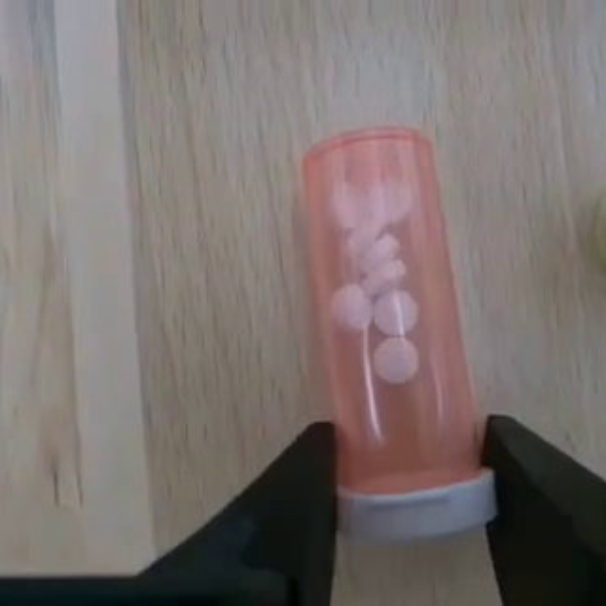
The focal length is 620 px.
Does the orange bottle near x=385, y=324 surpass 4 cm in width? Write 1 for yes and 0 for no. 0
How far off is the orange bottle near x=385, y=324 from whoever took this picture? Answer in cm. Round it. 10 cm
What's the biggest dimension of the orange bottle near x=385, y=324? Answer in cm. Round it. 7 cm
